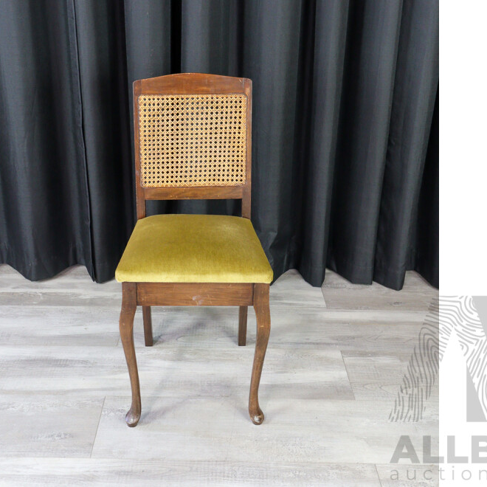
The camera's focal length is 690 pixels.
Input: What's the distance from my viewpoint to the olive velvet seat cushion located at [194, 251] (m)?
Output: 1.821 meters
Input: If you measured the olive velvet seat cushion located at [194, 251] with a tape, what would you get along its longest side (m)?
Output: 0.366 meters
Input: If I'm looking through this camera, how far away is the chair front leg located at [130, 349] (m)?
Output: 1.834 meters
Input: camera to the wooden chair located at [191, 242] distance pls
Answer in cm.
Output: 186.9 centimeters
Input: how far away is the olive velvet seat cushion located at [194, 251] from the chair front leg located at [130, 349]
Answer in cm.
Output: 31.4 centimeters
